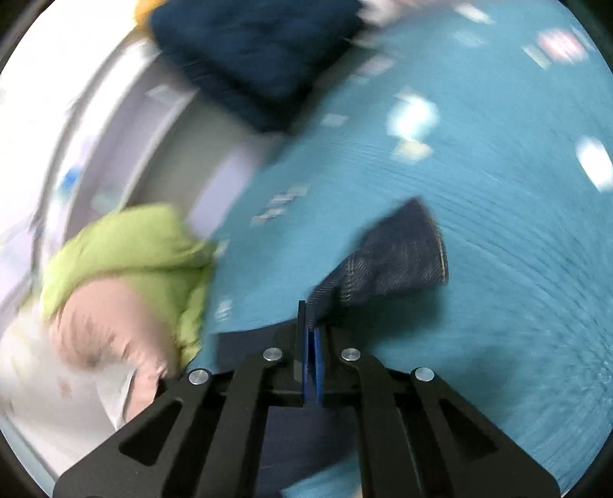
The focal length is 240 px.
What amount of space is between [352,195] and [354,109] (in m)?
0.282

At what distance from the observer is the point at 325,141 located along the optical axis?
0.468 m

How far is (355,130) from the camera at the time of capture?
381mm

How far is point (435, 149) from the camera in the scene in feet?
0.679

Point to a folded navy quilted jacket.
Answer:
(249, 50)

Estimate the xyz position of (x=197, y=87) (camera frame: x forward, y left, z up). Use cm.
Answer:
(47.2, 29.3, 43.9)

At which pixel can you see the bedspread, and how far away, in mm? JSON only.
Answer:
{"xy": [498, 192], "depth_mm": 132}

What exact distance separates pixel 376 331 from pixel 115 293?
0.544m

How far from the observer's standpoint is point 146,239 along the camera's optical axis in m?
0.506

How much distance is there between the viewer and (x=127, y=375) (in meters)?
0.411

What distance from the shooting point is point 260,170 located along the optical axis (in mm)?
832

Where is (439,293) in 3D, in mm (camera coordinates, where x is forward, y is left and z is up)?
(143, -91, -29)

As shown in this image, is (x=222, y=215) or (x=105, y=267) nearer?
(x=105, y=267)

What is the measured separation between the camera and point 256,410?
0.174ft

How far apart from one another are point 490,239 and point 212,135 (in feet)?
3.079

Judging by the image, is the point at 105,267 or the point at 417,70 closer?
the point at 417,70

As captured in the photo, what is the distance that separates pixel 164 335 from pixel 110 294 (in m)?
0.163

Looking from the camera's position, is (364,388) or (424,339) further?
(424,339)

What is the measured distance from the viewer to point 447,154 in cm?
19.1
